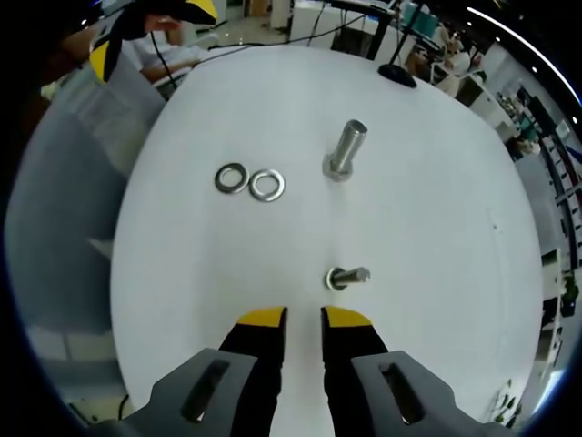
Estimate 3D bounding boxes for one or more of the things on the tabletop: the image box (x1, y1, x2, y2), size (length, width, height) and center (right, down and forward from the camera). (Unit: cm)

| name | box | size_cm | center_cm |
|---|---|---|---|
| silver metal bolt | [325, 267, 371, 290] | [1.8, 1.5, 6.0] | [3.9, 4.3, 13.0] |
| silver metal bolt | [323, 119, 367, 182] | [3.5, 2.1, 6.5] | [4.6, -6.2, 16.7] |

